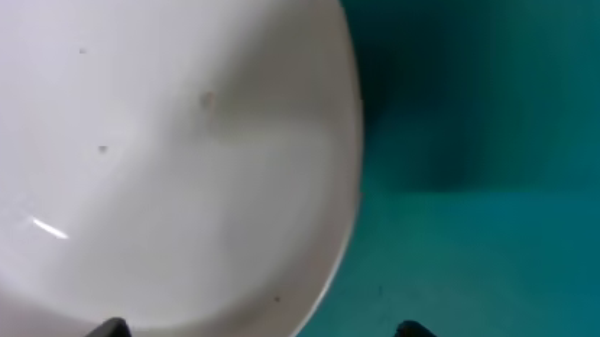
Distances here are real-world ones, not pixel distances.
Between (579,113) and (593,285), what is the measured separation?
4.6 cm

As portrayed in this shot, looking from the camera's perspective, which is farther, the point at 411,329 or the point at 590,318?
the point at 590,318

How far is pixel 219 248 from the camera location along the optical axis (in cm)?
14.8

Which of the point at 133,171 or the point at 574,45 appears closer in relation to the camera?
the point at 574,45

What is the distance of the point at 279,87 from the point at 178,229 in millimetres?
58

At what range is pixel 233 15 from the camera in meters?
0.125

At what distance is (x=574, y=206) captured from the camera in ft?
0.400

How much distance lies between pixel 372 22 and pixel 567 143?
0.183ft

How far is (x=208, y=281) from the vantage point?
5.99 inches

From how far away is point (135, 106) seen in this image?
0.141m

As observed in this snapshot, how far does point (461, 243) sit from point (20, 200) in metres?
0.149

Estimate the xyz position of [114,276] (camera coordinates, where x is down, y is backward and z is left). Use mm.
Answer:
(39, -162, 66)

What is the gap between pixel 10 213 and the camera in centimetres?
16.6

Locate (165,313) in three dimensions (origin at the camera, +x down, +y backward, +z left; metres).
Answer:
(0.051, -0.160, 0.047)

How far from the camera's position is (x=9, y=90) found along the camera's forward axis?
0.493 ft

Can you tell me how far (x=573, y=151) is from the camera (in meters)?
0.119

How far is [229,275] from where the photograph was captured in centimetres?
14.9

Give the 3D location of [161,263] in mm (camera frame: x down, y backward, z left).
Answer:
(32, -156, 47)

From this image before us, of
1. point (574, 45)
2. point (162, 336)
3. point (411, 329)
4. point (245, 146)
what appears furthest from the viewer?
point (162, 336)

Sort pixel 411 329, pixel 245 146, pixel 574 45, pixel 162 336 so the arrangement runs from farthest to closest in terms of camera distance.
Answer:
pixel 162 336 > pixel 245 146 > pixel 574 45 > pixel 411 329

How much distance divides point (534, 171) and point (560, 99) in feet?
0.060

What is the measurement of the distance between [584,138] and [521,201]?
0.021 m

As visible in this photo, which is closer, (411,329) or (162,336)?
(411,329)
